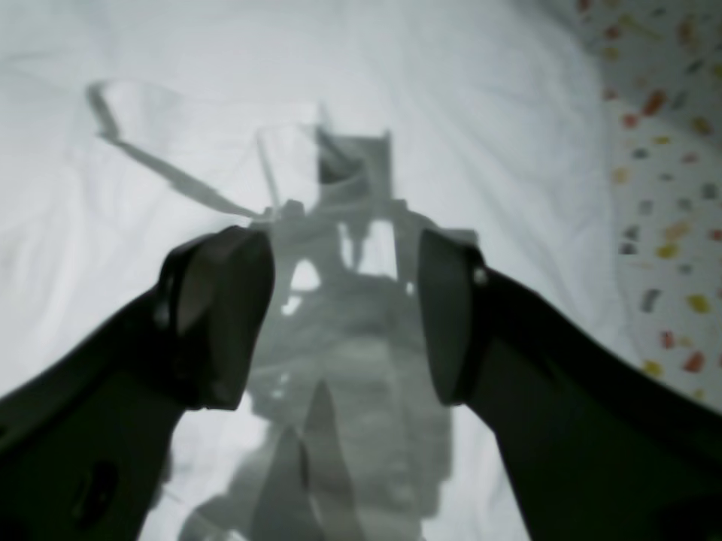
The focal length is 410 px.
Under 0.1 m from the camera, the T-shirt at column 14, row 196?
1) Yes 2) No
2) No

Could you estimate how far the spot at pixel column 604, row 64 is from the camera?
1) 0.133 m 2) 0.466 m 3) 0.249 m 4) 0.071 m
3) 0.249 m

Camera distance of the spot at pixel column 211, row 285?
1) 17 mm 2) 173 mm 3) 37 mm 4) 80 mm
4) 80 mm

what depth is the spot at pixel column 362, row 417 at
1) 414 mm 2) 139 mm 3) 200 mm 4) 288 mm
3) 200 mm

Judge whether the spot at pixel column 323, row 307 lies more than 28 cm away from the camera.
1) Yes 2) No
2) No

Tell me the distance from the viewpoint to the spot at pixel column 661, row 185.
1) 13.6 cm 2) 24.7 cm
2) 24.7 cm

